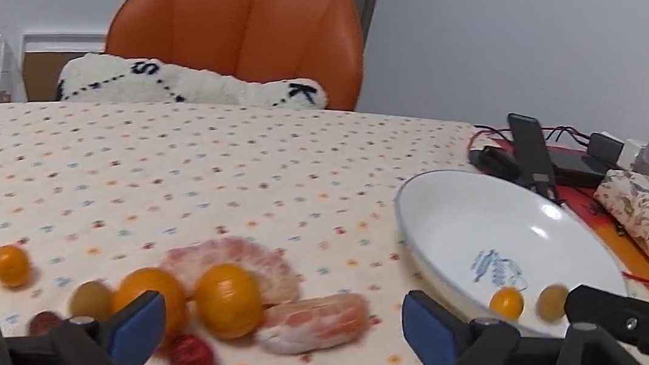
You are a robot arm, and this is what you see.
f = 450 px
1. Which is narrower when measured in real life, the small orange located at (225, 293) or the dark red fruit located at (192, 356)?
The dark red fruit
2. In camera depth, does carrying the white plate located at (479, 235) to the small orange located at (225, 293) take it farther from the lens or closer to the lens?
Closer
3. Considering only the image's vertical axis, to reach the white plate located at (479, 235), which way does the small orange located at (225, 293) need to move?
Up
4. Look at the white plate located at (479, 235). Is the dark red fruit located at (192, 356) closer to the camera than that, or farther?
Closer
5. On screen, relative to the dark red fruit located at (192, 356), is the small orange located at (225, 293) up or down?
Up
